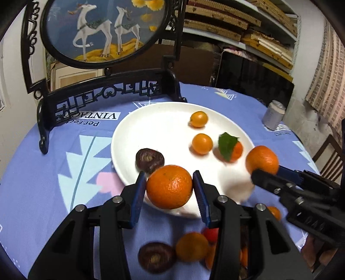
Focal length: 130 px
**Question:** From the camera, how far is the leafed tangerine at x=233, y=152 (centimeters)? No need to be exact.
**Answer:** 20 cm

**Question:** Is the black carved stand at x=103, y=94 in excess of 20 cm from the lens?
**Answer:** yes

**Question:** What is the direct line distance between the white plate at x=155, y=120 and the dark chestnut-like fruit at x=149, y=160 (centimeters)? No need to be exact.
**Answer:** 12 cm

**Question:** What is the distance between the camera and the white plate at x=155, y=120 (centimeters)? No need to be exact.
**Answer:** 27 cm

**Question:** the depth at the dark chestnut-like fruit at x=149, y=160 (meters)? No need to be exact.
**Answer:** 0.18 m

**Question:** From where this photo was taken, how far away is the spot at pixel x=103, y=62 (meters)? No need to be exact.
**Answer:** 0.23 m

